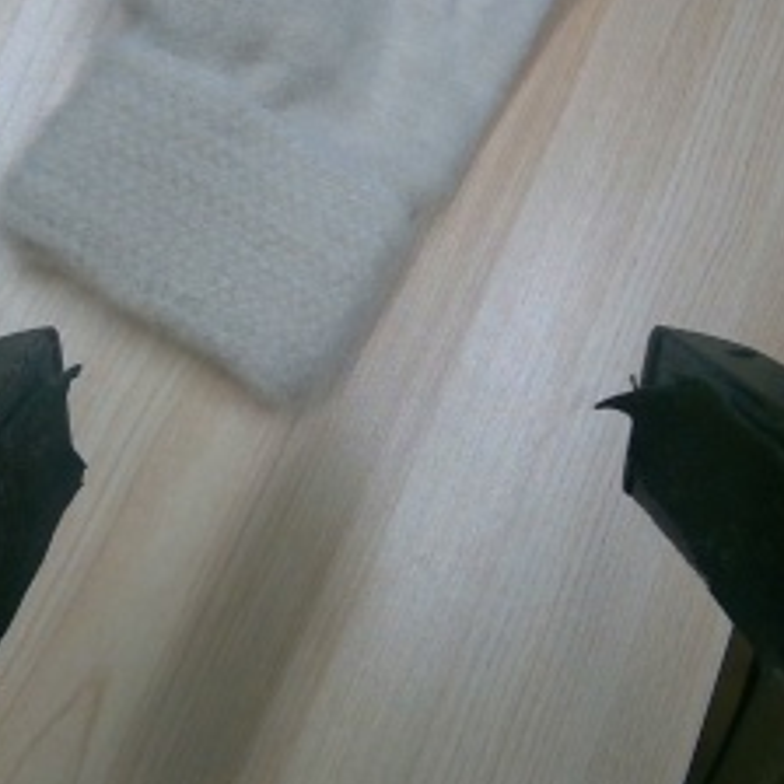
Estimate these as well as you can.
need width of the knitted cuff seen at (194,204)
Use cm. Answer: approximately 5.1 cm
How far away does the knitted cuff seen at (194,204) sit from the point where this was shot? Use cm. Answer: approximately 15.4 cm
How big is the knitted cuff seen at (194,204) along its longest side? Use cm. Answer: approximately 7.7 cm
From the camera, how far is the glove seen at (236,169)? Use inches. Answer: approximately 6.1 in
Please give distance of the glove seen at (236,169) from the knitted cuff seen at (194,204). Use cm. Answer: approximately 1.2 cm
